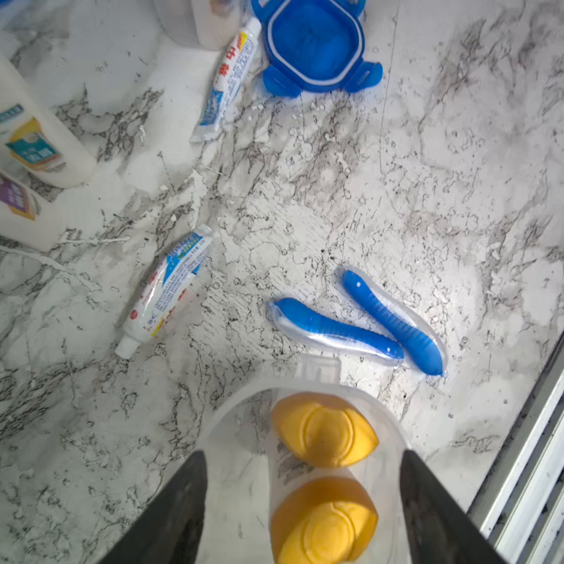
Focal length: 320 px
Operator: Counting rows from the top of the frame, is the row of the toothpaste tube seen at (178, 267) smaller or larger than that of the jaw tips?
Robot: Smaller
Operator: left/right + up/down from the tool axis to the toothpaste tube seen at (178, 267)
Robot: Left by 8.1 centimetres and up by 0.1 centimetres
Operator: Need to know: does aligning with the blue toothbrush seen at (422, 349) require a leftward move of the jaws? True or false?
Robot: False
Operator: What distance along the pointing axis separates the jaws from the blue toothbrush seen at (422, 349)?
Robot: 12.5 centimetres
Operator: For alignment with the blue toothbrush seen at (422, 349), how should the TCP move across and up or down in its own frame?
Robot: Right by 9.3 centimetres and down by 5.5 centimetres
